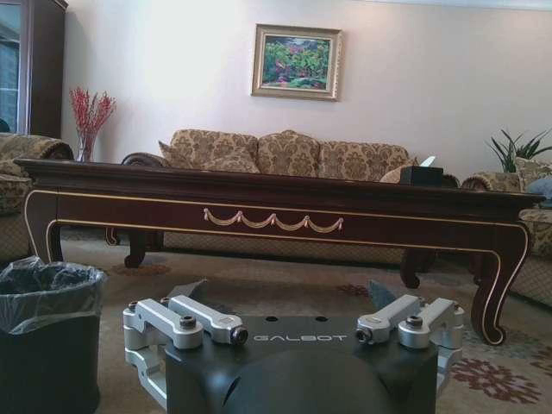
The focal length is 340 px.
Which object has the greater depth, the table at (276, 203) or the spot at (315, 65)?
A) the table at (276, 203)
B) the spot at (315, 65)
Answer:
B
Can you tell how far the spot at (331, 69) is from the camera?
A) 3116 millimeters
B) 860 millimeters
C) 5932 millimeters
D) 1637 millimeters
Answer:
A
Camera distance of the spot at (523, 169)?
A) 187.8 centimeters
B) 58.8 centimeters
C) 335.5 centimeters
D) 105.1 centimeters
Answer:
A
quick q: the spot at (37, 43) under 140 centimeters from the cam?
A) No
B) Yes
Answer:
A
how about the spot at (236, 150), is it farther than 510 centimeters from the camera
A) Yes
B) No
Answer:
B
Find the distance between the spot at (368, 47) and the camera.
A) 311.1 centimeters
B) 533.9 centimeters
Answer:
A
